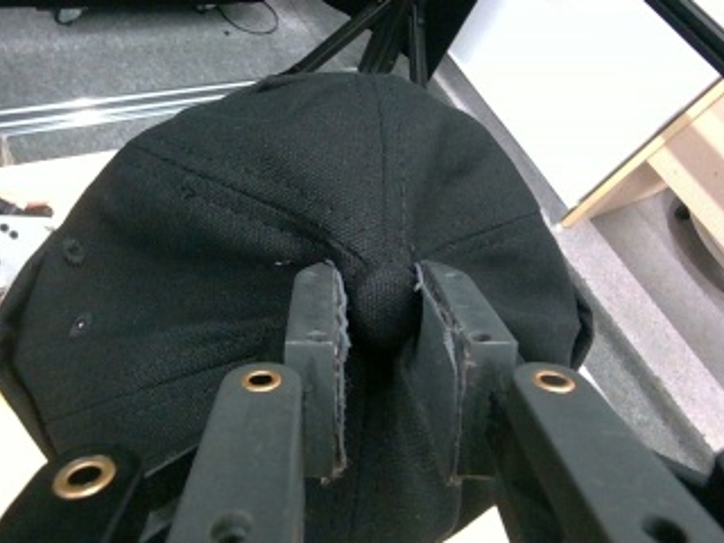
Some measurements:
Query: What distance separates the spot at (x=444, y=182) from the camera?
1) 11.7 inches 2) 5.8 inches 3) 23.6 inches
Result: 2)
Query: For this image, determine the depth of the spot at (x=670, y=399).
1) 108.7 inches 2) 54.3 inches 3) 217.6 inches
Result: 2)
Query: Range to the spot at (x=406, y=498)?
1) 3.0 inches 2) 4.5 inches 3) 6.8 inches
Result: 2)
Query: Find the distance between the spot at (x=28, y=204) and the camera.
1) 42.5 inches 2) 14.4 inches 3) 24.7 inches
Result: 2)
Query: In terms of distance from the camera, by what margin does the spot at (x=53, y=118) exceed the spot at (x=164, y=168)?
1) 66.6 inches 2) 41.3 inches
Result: 2)
